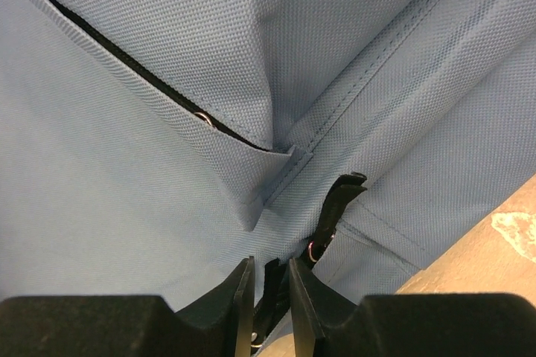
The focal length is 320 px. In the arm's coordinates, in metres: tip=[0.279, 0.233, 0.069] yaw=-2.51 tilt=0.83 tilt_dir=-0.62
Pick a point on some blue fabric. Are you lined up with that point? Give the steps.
Blue fabric: pixel (425, 98)
Spot straight below the gripper: (272, 261)
Offset right in the picture ≈ 0.062 m
Offset up in the picture ≈ 0.063 m
Picture right, in the arm's axes = (cos(yaw), sin(yaw)) = (cos(-2.51), sin(-2.51)) = (-0.807, -0.590)
Picture up, in the arm's axes = (-sin(yaw), cos(yaw)) = (0.590, -0.807)
Move = offset right × picture right + offset up × picture up = 0.062 × (-0.807, -0.590) + 0.063 × (0.590, -0.807) = (-0.013, -0.087) m
Goal = tip + move = (0.279, 0.233) + (-0.013, -0.087) = (0.266, 0.146) m
Length of the move = √((-0.013)² + (-0.087)²) = 0.088 m
Lined up (within 0.02 m)? 0.088 ≥ 0.02, so no
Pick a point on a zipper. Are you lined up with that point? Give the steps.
Zipper: pixel (138, 68)
Spot straight below the gripper: (272, 261)
Offset right in the picture ≈ -0.031 m
Offset up in the picture ≈ 0.073 m
Picture right, in the arm's axes = (cos(yaw), sin(yaw)) = (cos(-2.51), sin(-2.51)) = (-0.807, -0.590)
Picture up, in the arm's axes = (-sin(yaw), cos(yaw)) = (0.590, -0.807)
Move = offset right × picture right + offset up × picture up = -0.031 × (-0.807, -0.590) + 0.073 × (0.590, -0.807) = (0.068, -0.041) m
Goal = tip + move = (0.279, 0.233) + (0.068, -0.041) = (0.347, 0.192) m
Length of the move = √(0.068² + (-0.041)²) = 0.079 m
Lined up (within 0.02 m)? 0.079 ≥ 0.02, so no
